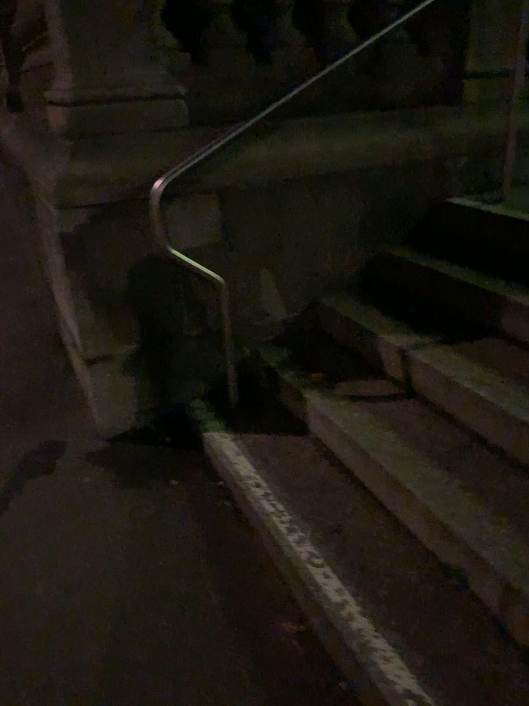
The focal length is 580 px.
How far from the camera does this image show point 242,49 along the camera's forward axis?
2.19m

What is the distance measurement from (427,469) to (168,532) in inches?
32.6

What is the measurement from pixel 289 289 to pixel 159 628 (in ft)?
4.53

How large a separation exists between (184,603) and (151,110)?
5.23 feet

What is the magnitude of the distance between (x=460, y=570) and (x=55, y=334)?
2393 millimetres

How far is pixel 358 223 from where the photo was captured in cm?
248

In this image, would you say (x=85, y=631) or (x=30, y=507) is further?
(x=30, y=507)

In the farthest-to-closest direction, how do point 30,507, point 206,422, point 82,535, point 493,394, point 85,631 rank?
1. point 206,422
2. point 30,507
3. point 82,535
4. point 493,394
5. point 85,631

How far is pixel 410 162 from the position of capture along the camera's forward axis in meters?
2.48

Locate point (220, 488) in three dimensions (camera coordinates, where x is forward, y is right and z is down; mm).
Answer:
(2010, -148, 491)

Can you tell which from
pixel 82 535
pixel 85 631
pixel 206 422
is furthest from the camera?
pixel 206 422

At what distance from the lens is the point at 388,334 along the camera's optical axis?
6.93ft

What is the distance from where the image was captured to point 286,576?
5.40 ft

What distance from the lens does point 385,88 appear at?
246cm

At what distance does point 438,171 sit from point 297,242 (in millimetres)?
754

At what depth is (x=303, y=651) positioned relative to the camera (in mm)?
1453

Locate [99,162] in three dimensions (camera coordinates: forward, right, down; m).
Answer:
(1.99, -0.56, -0.62)

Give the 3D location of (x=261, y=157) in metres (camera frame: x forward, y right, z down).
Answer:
(2.21, -0.01, -0.71)

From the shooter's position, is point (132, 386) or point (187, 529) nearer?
point (187, 529)

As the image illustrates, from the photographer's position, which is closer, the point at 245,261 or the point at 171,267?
the point at 171,267

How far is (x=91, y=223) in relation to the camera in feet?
6.49

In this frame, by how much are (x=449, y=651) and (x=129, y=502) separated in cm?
111

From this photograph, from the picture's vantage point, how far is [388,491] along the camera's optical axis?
167 centimetres
